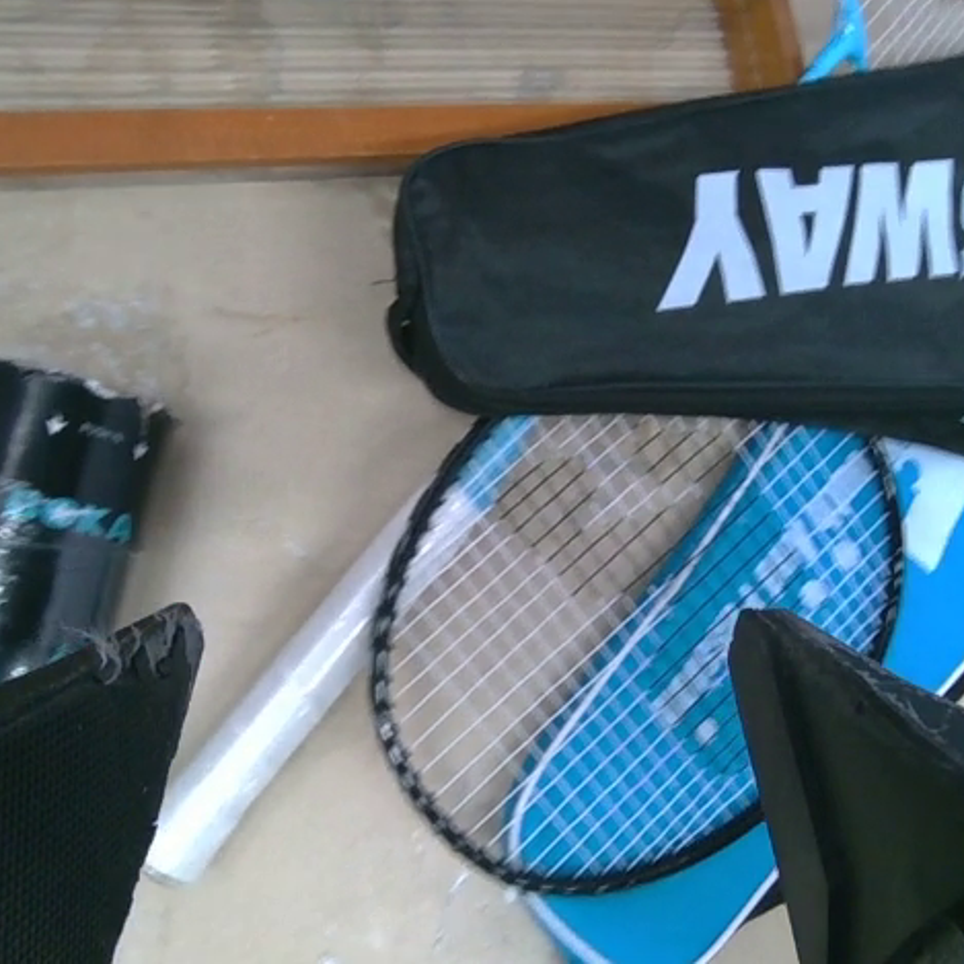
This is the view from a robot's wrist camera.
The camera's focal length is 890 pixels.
Input: If a line-scan sensor read this frame column by column starting from the right edge, which would it capture first, the black tube @ x=7, y=588 or the black racket @ x=605, y=527?
Output: the black racket
Input: If the black racket @ x=605, y=527 were mistakenly moved to exactly where the black tube @ x=7, y=588 is, would it shift to the left or right?
Output: left
